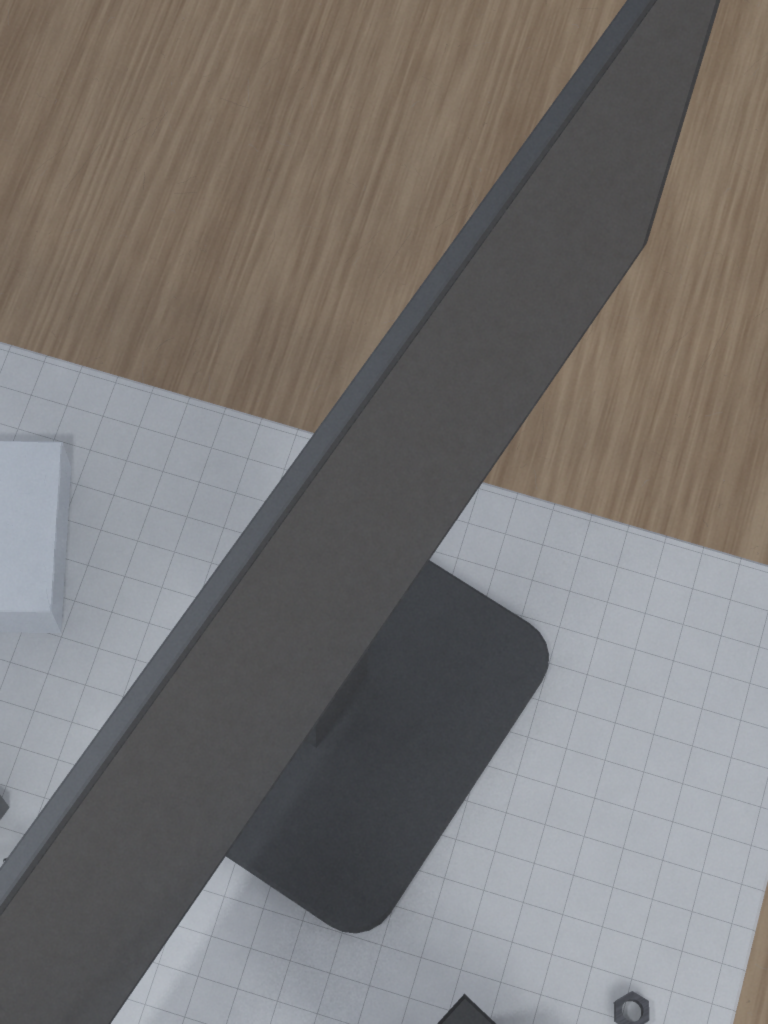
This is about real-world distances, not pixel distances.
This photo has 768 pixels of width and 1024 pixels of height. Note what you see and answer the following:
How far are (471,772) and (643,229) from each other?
0.336m

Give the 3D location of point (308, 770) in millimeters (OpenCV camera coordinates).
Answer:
(-45, 154, 1261)

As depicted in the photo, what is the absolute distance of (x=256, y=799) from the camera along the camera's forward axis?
110.3cm

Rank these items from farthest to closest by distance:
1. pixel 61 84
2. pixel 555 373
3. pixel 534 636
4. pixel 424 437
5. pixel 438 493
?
pixel 61 84
pixel 534 636
pixel 555 373
pixel 438 493
pixel 424 437

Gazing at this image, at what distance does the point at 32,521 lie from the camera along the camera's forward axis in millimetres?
1272

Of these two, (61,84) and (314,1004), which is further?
(61,84)

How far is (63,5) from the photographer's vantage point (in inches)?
85.64

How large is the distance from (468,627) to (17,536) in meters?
0.278

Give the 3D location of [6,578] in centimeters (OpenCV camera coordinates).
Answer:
(-22.5, 4.0, 126.0)

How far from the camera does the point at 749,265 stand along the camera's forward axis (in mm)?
2092

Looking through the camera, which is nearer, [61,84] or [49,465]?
[49,465]

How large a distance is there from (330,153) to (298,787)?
1.013 metres

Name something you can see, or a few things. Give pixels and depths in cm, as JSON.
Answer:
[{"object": "monitor", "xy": [349, 580], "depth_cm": 98.5}]

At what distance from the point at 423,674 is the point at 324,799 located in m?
0.097

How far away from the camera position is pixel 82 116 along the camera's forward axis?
2.133m

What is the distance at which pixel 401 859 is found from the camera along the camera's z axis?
1.244 meters

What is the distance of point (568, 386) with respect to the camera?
2045 millimetres

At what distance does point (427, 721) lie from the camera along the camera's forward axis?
50.09 inches
